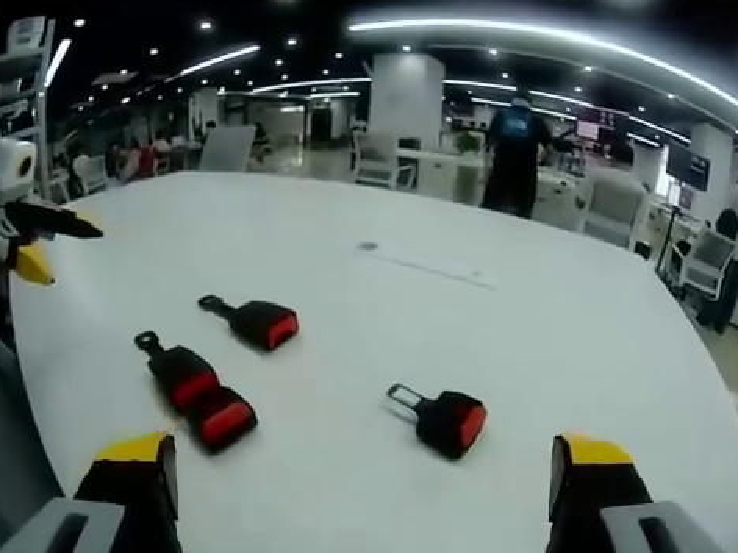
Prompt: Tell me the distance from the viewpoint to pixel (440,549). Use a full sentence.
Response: From the lens, pixel (440,549) is about 15.9cm away.

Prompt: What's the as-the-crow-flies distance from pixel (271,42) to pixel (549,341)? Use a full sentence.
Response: The distance of pixel (271,42) from pixel (549,341) is about 636.2cm.

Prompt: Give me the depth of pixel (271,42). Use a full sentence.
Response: The camera sees pixel (271,42) at a depth of 465.5cm.

